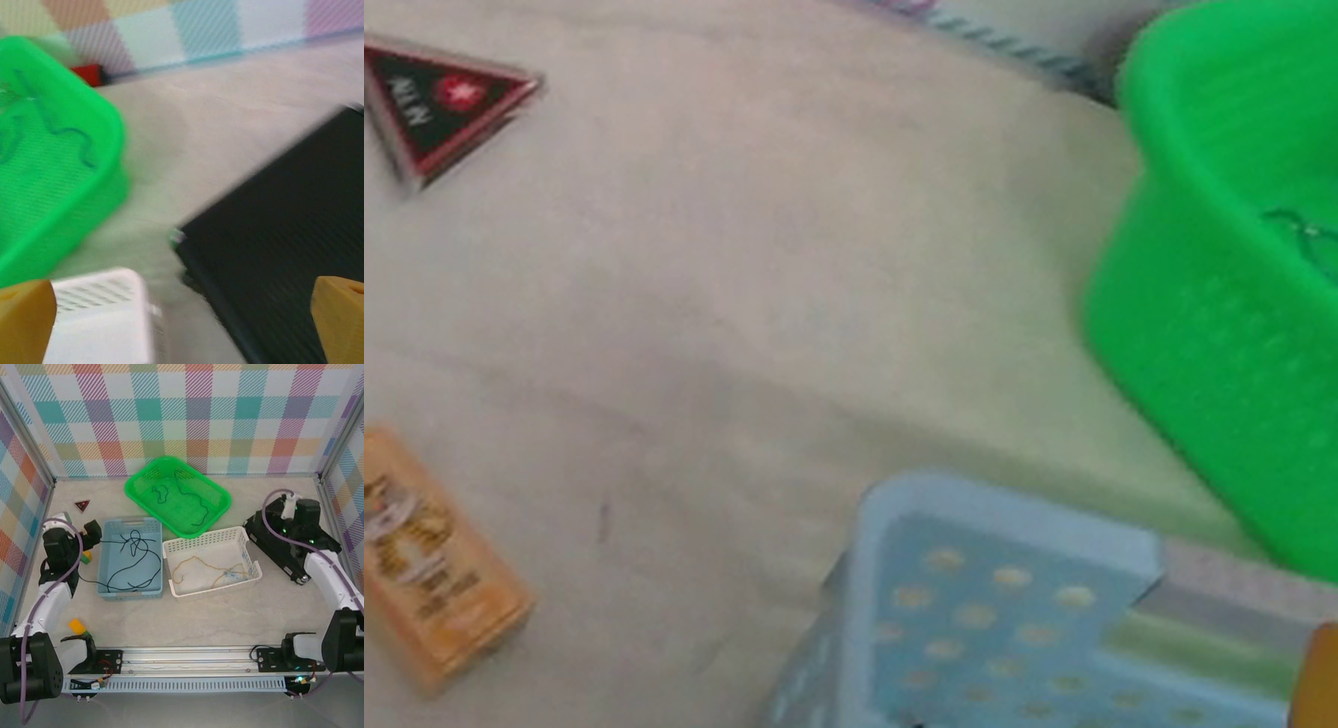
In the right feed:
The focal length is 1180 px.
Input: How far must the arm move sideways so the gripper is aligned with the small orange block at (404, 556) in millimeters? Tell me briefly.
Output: 64 millimeters left, approximately.
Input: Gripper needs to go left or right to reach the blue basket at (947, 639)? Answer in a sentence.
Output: For the blue basket at (947, 639), it's right.
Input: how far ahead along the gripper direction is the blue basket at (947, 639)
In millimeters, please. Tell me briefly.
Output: 123 millimeters ahead.
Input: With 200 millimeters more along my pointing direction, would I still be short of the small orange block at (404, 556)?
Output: no
